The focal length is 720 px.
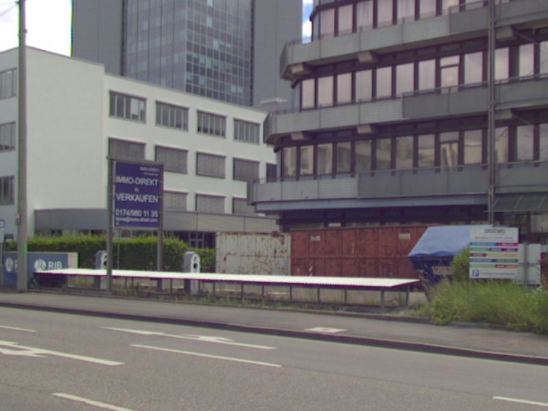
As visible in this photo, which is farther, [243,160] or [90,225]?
[243,160]

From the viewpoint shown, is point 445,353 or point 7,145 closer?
point 445,353

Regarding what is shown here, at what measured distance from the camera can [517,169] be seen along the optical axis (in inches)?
1236

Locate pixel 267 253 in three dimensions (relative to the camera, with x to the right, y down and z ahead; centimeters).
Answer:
(-31, 229, 3578)

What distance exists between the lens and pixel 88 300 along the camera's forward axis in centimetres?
2002

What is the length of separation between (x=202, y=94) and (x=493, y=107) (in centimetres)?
3740

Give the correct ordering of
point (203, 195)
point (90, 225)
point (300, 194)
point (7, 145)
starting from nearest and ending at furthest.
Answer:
point (300, 194), point (90, 225), point (7, 145), point (203, 195)

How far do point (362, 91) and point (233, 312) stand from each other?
80.8ft

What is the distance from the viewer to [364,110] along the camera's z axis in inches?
1429

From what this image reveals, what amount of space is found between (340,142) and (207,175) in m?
28.2

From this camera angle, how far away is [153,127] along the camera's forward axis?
60858 millimetres

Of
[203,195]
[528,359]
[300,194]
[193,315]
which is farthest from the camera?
[203,195]

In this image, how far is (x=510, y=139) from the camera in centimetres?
3301

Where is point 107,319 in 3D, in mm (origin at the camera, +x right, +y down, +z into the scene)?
(-3707, 2475, 16115)

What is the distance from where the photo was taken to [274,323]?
14.3 m

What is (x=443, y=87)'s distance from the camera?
33717 mm

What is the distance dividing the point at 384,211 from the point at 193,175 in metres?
29.4

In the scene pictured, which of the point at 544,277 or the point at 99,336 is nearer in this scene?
the point at 99,336

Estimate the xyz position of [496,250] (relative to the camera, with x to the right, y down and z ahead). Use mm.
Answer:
(4459, 877, 14437)

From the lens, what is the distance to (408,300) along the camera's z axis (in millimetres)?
17552

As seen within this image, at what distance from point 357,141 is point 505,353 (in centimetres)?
2799

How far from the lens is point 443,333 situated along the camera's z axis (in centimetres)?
1244

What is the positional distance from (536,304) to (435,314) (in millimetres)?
1961
